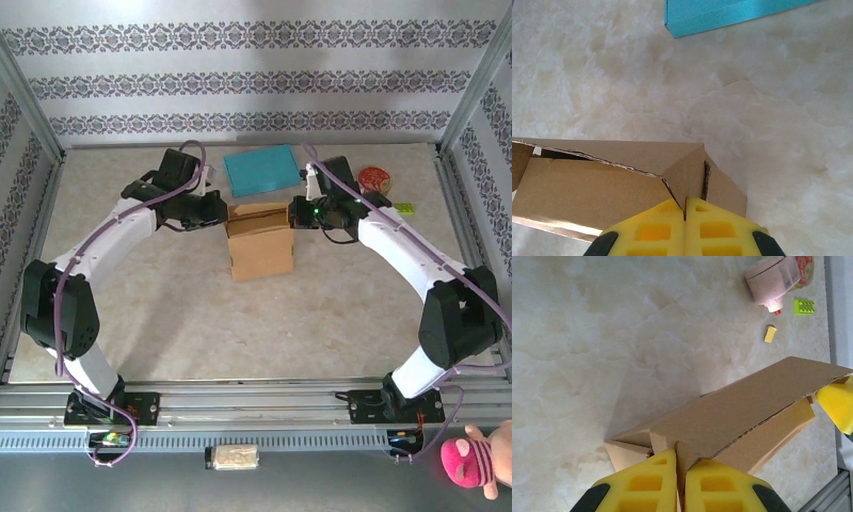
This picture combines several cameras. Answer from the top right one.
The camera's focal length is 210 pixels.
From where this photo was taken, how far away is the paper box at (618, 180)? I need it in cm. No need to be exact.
approx. 13 cm

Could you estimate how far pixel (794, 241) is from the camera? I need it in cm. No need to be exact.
approx. 21 cm

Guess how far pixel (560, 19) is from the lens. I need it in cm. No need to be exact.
approx. 44 cm

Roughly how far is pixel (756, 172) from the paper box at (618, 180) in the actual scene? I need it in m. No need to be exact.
approx. 0.16 m

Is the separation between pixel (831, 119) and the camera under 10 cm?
nope

